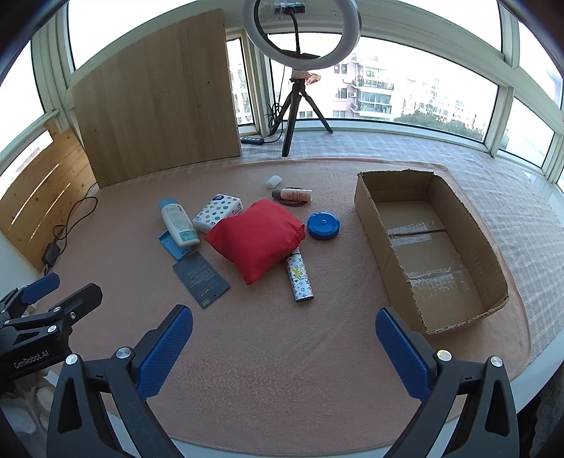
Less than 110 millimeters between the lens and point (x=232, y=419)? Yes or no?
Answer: no
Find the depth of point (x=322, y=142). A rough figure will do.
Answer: 53 centimeters
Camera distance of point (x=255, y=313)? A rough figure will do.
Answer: 26 centimeters
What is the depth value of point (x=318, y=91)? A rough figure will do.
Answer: 52 centimeters
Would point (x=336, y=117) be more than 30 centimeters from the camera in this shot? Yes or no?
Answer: yes
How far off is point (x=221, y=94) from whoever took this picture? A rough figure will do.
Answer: 40 centimeters
